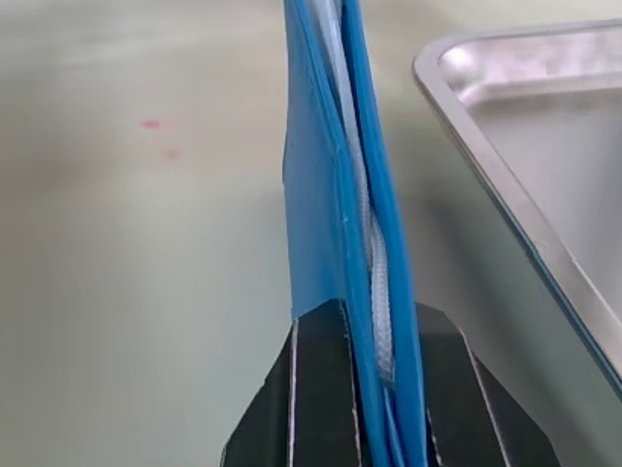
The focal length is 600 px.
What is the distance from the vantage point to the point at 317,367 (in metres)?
0.070

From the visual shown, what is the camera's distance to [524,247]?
17.5cm

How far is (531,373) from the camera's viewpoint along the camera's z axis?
0.518ft

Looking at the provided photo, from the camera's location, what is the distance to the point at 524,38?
281mm

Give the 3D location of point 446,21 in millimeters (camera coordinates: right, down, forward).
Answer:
(81, -126, 364)

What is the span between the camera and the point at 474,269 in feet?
0.629

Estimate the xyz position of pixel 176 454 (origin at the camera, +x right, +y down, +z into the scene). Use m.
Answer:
(-0.033, 0.055, 0.145)

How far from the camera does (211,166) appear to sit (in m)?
0.247

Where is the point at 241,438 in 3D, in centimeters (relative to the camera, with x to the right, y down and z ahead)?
(-0.7, 2.2, 6.2)

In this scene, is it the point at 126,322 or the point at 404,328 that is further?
the point at 126,322

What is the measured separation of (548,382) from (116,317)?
0.413ft

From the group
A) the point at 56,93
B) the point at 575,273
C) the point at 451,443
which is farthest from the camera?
the point at 56,93

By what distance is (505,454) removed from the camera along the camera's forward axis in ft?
0.198

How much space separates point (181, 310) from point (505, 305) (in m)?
0.099

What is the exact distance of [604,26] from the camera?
0.287 meters

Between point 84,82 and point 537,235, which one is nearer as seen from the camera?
point 537,235

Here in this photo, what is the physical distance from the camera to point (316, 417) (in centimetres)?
6.3

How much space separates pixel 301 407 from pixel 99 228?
17.0 centimetres

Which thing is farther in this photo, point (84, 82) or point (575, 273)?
point (84, 82)

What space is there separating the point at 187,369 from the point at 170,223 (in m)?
0.068

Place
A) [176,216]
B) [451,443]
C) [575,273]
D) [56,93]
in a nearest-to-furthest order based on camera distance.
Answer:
1. [451,443]
2. [575,273]
3. [176,216]
4. [56,93]

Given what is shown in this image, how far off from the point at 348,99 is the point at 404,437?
2.45 inches

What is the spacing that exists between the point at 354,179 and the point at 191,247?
0.407ft
